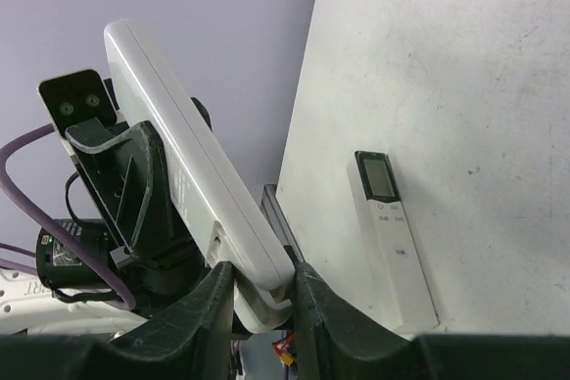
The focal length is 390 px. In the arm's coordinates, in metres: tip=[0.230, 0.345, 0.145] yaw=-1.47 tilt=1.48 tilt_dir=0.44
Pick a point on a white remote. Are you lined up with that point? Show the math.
White remote: at (404, 307)
Spot straight below the gripper: (547, 287)
Offset right in the picture ≈ -0.086 m
Offset up in the picture ≈ 0.002 m
Picture right, in the arm's axes = (cos(yaw), sin(yaw)) = (cos(-1.47), sin(-1.47)) = (0.101, -0.995)
Picture up, in the arm's axes = (-sin(yaw), cos(yaw)) = (0.995, 0.101)
Move = offset right · picture right + offset up · picture up = -0.086 · (0.101, -0.995) + 0.002 · (0.995, 0.101) = (-0.007, 0.086) m
New position = tip + move = (0.230, 0.345) + (-0.007, 0.086) = (0.223, 0.431) m
Length of the move = √((-0.007)² + 0.086²) = 0.086 m
Lined up (within 0.02 m)? 0.086 ≥ 0.02, so no
